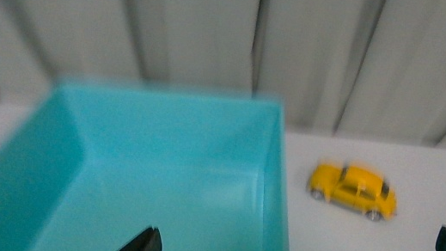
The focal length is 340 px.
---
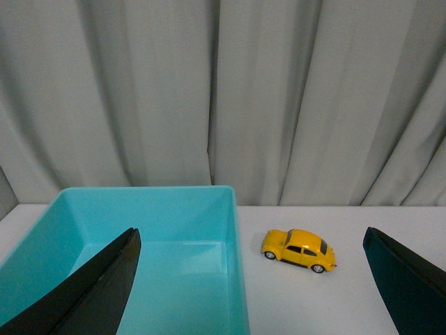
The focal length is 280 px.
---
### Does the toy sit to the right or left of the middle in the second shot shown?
right

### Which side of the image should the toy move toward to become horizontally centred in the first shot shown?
left

